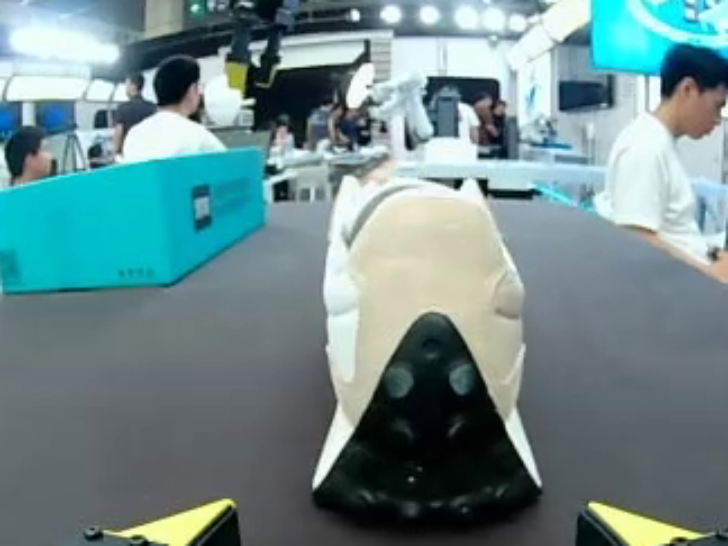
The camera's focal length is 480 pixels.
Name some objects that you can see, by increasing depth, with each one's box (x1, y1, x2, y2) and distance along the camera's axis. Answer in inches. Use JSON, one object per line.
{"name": "white shoe", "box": [315, 178, 539, 521], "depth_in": 6.0}
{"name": "black monitor", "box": [36, 101, 76, 135], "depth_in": 174.1}
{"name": "black monitor", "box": [557, 76, 613, 112], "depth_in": 206.0}

